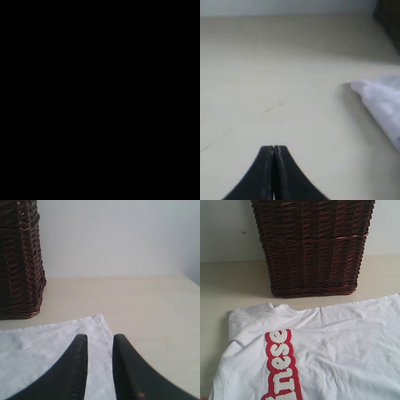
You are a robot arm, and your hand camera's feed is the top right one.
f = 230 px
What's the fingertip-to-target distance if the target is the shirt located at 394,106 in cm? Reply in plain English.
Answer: My estimate: 27.4 cm.
